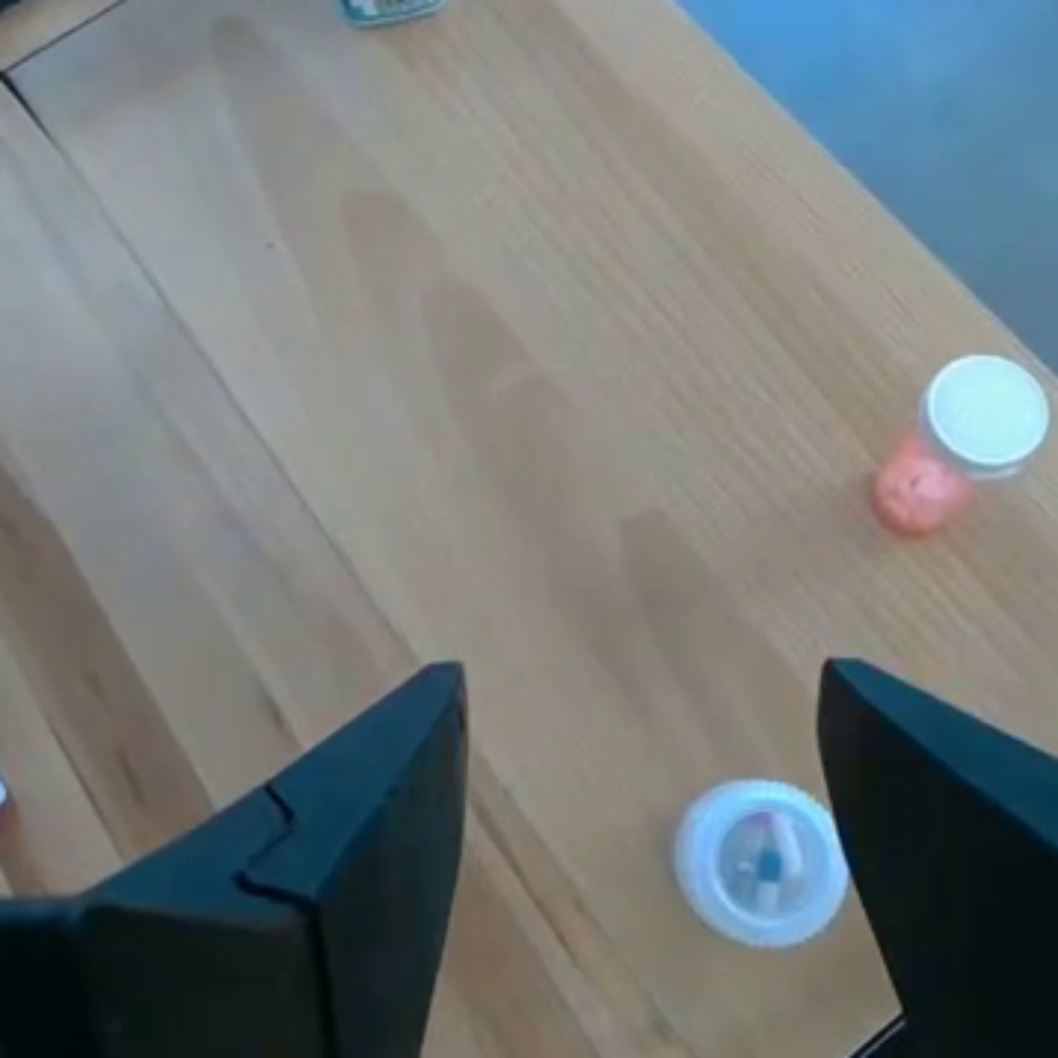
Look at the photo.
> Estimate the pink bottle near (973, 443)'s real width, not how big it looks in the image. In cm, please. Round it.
2 cm or so.
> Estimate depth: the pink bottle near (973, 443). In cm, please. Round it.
Somewhere near 21 cm.
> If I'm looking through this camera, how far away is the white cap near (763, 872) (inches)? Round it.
The white cap near (763, 872) sits about 7 in away.
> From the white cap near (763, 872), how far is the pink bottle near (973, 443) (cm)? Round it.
I get 10 cm.
